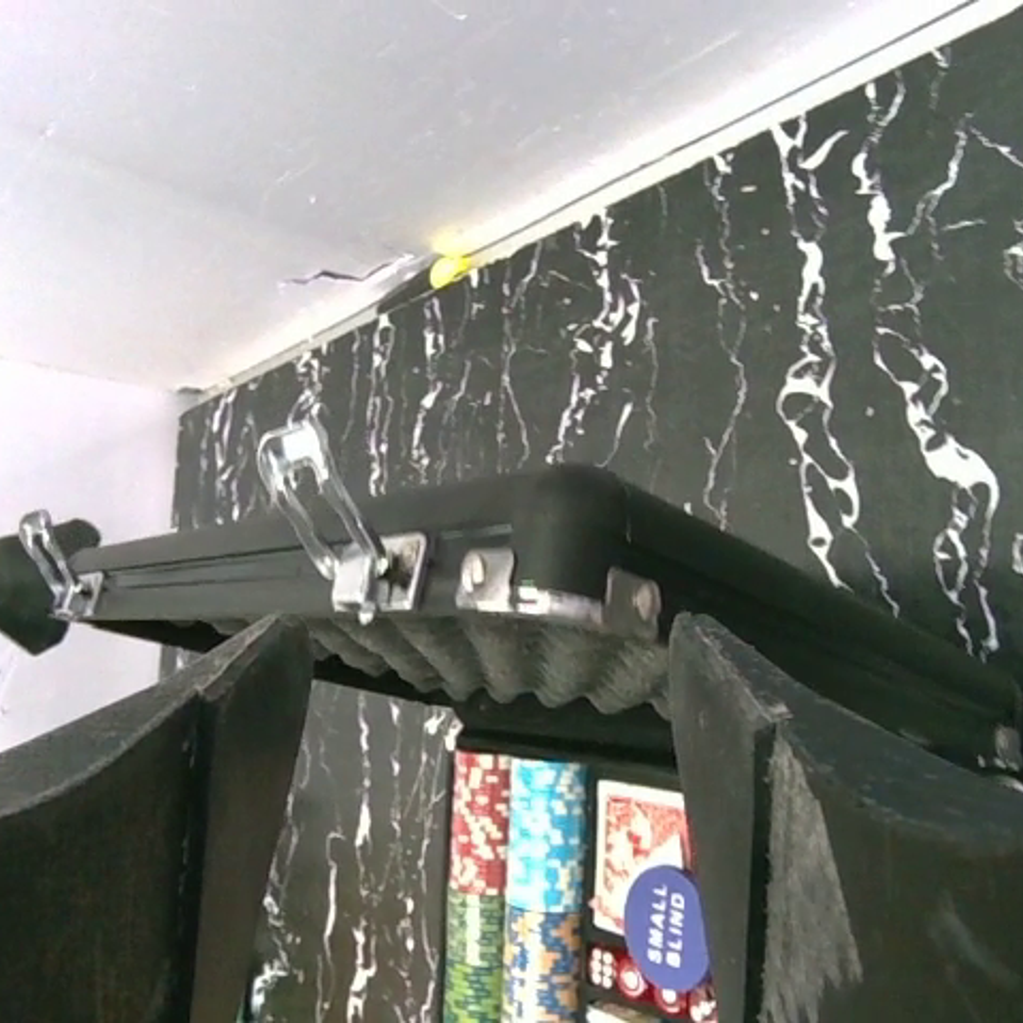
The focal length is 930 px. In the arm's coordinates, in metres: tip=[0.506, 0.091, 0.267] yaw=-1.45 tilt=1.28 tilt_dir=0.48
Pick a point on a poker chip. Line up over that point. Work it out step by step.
Poker chip: pixel (540, 932)
Going straight down, the gripper lands at: (825, 664)
Error right in the image ≈ -0.218 m
Error up in the image ≈ -0.100 m
Image right, in the arm's axes = (cos(yaw), sin(yaw)) = (cos(-1.45), sin(-1.45)) = (0.121, -0.993)
Image up, in the arm's axes = (-sin(yaw), cos(yaw)) = (0.993, 0.121)
Move = error right × image right + error up × image up = -0.218 × (0.121, -0.993) + (-0.100) × (0.993, 0.121) = (-0.126, 0.204) m
Goal = tip + move = (0.506, 0.091) + (-0.126, 0.204) = (0.380, 0.295) m
Length of the move = √((-0.126)² + 0.204²) = 0.240 m
Already lined up (within 0.02 m)? 0.240 ≥ 0.02, so no
